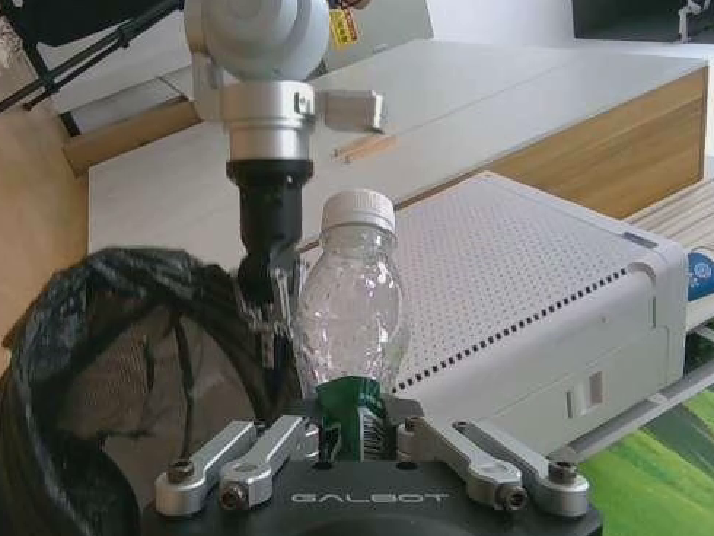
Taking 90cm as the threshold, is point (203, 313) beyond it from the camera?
no

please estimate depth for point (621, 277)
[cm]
91.4cm

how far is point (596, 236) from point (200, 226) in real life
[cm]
97.7cm

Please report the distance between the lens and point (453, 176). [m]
1.378m

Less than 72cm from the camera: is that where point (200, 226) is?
no

